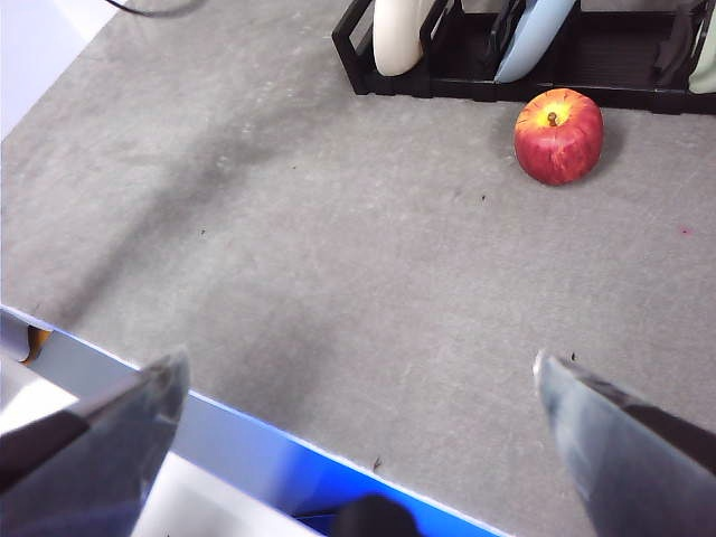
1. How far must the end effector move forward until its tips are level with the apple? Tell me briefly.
Still 11.5 in.
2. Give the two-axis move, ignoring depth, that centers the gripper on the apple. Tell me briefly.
Approximately 6.0 in to the right and 1.3 in up.
